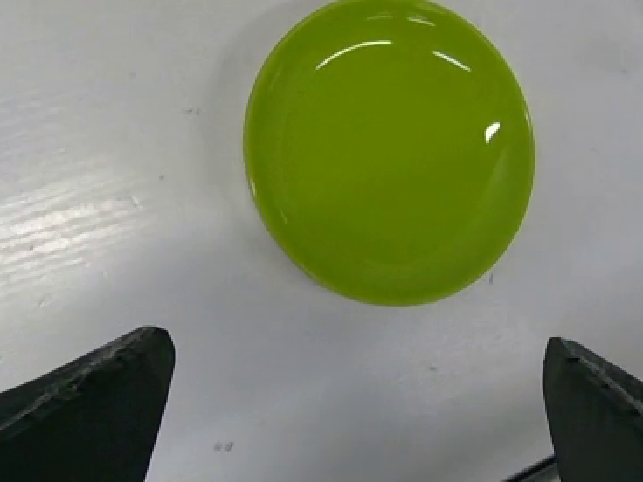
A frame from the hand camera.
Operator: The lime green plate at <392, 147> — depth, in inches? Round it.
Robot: 14 in
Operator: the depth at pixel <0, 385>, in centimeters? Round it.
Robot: 30 cm
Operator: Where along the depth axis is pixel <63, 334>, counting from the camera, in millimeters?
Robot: 311 mm
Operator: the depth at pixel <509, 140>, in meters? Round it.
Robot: 0.35 m
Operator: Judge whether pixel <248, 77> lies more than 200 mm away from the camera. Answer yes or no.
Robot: yes
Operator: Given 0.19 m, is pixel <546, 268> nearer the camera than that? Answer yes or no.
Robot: no
